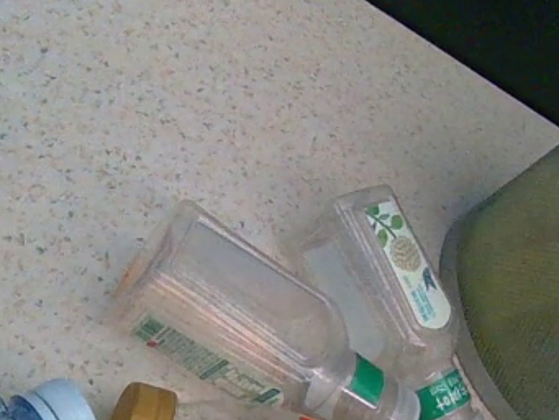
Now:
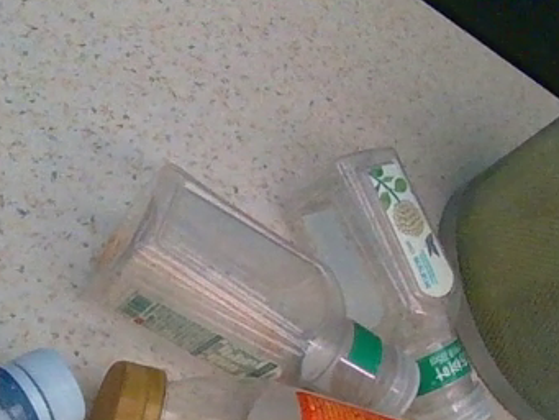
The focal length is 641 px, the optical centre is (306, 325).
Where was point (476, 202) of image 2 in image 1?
[475, 231]
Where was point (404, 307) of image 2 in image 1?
[403, 340]
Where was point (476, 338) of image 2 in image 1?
[477, 362]
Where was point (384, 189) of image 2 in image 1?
[381, 226]
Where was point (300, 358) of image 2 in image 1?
[303, 385]
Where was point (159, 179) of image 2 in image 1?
[175, 213]
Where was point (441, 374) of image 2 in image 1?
[442, 404]
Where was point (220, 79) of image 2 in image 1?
[227, 119]
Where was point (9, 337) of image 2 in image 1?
[28, 367]
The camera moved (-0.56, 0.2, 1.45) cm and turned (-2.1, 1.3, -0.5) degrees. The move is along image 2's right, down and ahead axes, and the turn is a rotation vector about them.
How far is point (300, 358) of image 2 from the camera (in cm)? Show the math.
Same point in image 1: (303, 385)
Lens distortion: small
Without the rotation = (303, 385) rotated by (2.1, -1.3, 0.5) degrees = (288, 361)
Parallax in x = 288 − 300 = -12 px
Pixels from centre = 288 − 306 = -18 px
Depth = (focal length × move right − pixels from centre × move ahead) / parallax = (641 × (-0.56) − (-18) × 1.45) / (-12) = (-358.96 − (-26.1)) / (-12) = -332.86 / (-12) = 27.7 cm
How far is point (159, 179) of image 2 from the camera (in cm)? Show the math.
Same point in image 1: (175, 213)
Lens distortion: small
Without the rotation = (175, 213) rotated by (2.1, -1.3, 0.5) degrees = (160, 187)
Parallax in y = 187 − 179 = 8 px, too small to triangulate
Depth by eye ≈ 26.1 cm
